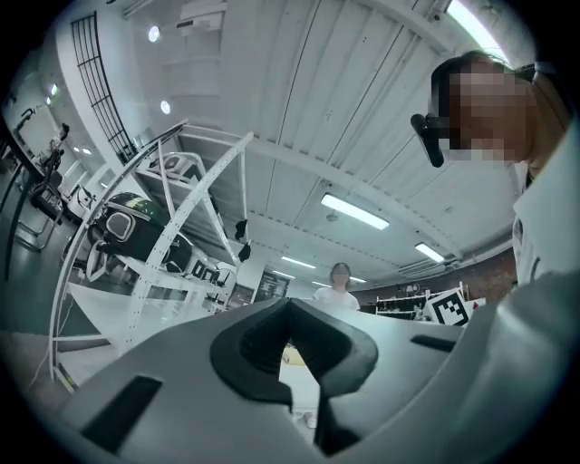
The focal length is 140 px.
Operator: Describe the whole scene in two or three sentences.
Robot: The camera looks past a pale gripper with dark pads into a large indoor space with a ribbed white ceiling and strip lights. A white frame holding dark equipment stands on the left, and a person whose face is pixelated leans in from the right. Another person in a light top is in the background, near a black-and-white square marker.
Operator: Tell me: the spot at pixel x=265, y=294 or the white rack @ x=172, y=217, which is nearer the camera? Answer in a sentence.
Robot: Between the spot at pixel x=265, y=294 and the white rack @ x=172, y=217, the one closer to the camera is the white rack @ x=172, y=217.
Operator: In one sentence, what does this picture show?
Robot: A fisheye view from a gripper looks up into a workshop-like room, with a person with a blurred-out face leaning in at the right and a white metal frame on the left.
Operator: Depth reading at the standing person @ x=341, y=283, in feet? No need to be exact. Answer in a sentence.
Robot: The camera's distance to the standing person @ x=341, y=283 comes out to 4 ft.
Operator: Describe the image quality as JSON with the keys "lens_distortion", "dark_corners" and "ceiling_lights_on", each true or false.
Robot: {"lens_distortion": true, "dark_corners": true, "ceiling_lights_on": true}
